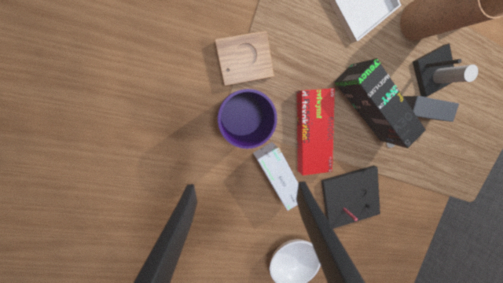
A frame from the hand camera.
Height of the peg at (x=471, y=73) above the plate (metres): 0.045
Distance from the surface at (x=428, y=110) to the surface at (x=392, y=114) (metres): 0.083
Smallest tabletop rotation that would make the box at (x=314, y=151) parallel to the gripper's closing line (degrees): 87
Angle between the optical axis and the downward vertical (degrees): 16
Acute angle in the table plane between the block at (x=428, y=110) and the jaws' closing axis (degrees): 9
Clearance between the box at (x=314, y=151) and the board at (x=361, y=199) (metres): 0.020
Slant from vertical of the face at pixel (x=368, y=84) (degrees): 90
